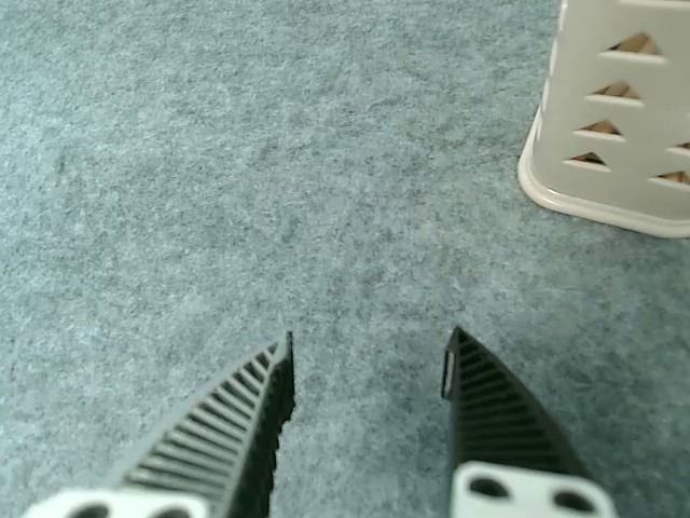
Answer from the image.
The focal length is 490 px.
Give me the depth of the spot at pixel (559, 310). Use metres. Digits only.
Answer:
0.151
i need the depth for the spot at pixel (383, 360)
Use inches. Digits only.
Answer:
6.1
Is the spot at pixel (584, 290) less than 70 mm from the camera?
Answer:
No
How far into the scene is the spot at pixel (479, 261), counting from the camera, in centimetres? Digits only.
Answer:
16.0
